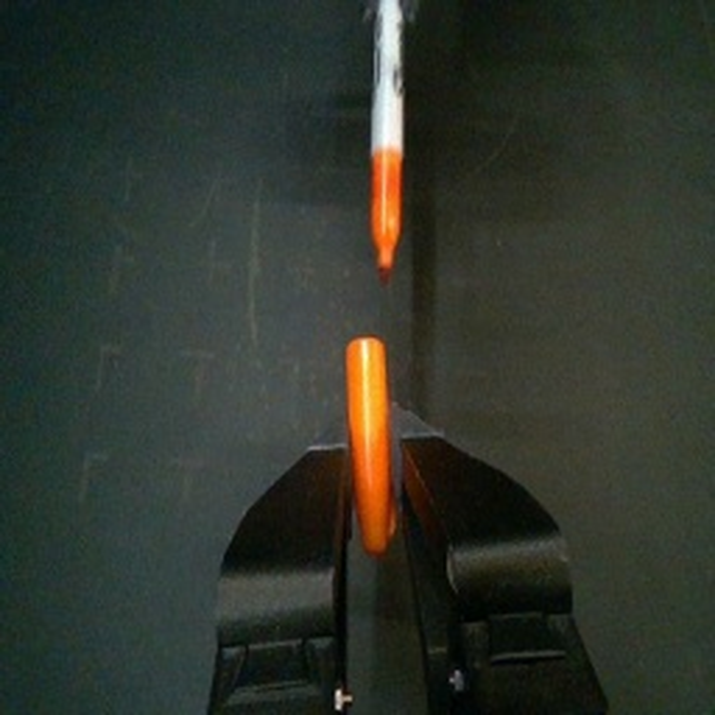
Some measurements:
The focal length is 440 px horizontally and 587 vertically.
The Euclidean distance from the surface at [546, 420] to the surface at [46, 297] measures 26.4 cm.
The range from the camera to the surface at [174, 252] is 23.5 cm.
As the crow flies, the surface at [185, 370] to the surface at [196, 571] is 7.3 cm.
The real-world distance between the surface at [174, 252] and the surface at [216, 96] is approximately 7.9 cm.
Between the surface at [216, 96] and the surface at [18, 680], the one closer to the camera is the surface at [18, 680].
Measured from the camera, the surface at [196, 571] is 20.1 cm away.
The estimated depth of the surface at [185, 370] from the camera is 22.1 cm.
